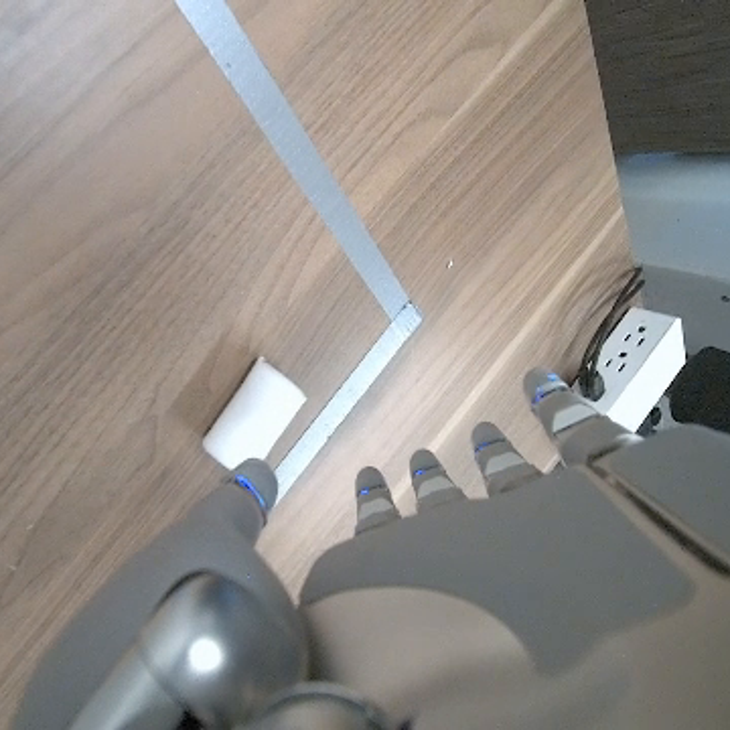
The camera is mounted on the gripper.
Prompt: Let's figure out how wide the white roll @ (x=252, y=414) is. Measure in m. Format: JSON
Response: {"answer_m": 0.032}

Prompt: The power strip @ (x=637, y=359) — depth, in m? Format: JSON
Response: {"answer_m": 0.400}

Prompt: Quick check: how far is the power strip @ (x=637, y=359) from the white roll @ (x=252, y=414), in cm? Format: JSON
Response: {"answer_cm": 34.9}

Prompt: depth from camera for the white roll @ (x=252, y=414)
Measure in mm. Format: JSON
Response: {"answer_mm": 239}

